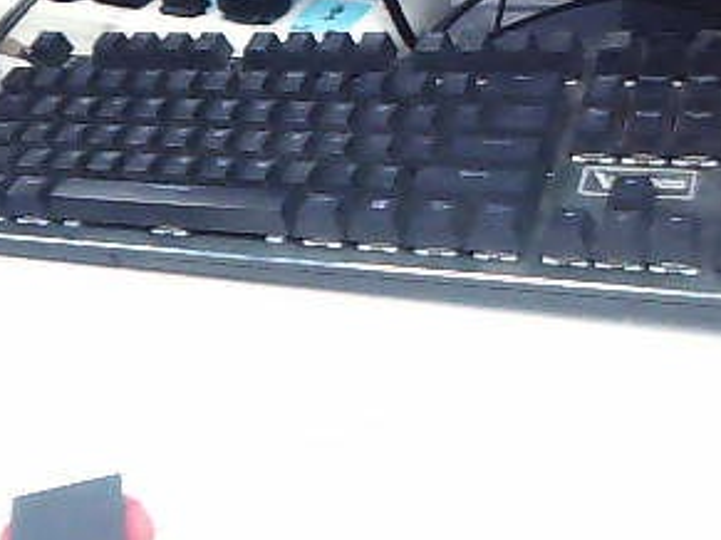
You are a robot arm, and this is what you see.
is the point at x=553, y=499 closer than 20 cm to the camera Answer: No
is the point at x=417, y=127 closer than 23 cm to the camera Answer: No
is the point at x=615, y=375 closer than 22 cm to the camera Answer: No
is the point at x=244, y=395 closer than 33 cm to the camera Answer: No
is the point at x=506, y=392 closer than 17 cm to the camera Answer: No
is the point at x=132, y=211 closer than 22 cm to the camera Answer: No
